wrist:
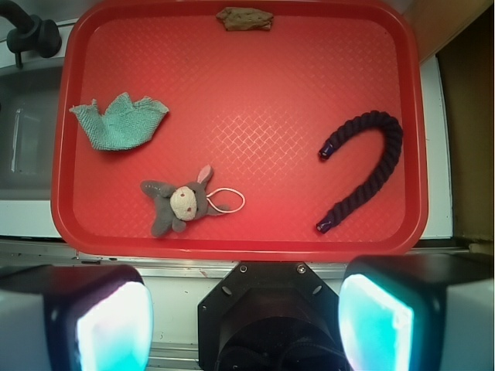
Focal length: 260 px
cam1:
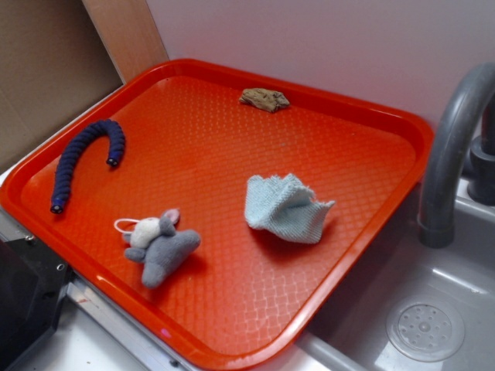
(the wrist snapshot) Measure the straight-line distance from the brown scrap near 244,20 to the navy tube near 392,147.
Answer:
Estimated: 23.0cm.
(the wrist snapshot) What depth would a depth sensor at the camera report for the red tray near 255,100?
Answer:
It's 29.7cm away.
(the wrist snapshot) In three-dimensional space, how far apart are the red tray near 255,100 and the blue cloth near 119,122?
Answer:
Approximately 15.6cm.
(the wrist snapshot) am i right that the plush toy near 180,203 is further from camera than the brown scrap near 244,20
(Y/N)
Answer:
N
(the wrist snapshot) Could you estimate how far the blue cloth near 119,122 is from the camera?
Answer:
It's roughly 28.0cm from the lens.
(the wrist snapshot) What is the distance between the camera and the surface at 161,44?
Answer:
Maybe 30.5cm.
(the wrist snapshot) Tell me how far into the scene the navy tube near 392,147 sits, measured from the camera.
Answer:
Approximately 28.2cm.
